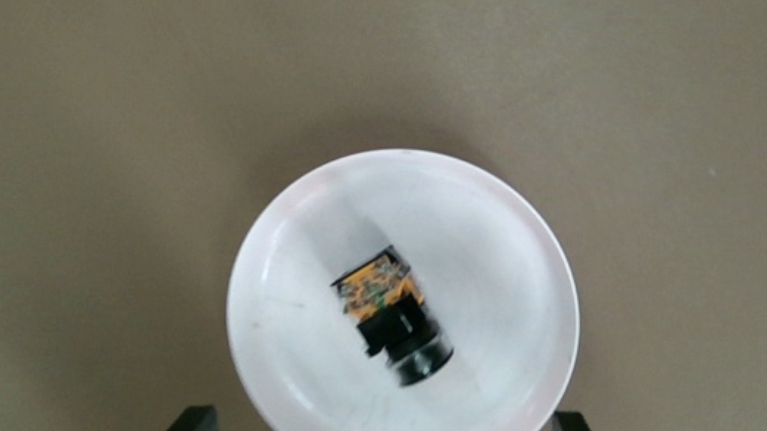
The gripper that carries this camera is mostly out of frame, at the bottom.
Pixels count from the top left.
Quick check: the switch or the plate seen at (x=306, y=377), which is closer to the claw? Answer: switch
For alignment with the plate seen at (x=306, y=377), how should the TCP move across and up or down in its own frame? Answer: left 5.4 cm, down 4.5 cm
